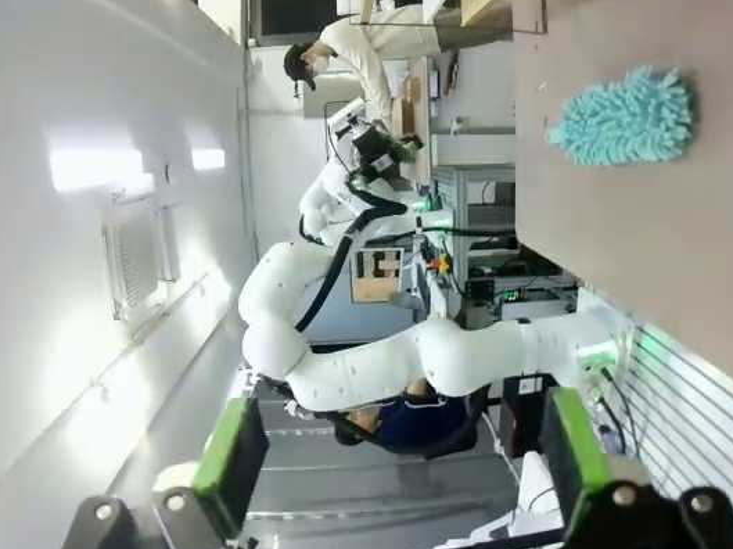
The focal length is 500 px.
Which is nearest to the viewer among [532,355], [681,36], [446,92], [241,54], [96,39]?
[681,36]

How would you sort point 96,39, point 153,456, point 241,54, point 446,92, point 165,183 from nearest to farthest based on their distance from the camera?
point 96,39
point 153,456
point 165,183
point 446,92
point 241,54

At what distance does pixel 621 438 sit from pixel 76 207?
236.5 cm

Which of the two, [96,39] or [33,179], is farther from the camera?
[96,39]

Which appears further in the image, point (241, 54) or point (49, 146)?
point (241, 54)

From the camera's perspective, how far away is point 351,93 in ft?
16.34

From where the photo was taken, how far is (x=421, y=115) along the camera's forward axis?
2138mm

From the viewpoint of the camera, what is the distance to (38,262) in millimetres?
1795

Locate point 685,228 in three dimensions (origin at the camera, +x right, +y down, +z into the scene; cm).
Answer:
(35.8, -5.1, 48.3)

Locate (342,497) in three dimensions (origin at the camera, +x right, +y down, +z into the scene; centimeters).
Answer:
(-22.1, 192.6, 404.8)

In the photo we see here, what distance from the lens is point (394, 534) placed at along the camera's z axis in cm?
356.4

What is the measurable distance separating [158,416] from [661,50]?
302.7 centimetres

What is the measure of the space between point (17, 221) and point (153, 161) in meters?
1.42

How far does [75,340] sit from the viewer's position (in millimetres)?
2036

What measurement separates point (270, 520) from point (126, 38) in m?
3.69

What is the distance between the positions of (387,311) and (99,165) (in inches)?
89.40

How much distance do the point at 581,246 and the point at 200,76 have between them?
386.7cm

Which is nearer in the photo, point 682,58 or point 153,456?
point 682,58

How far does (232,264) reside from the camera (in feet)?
14.90

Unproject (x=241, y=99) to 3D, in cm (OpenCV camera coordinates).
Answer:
(-133.6, -184.0, 496.6)

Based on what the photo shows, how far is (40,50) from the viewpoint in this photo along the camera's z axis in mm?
1735

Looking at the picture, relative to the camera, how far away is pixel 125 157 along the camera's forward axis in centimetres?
260.5

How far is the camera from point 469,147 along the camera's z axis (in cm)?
368.1
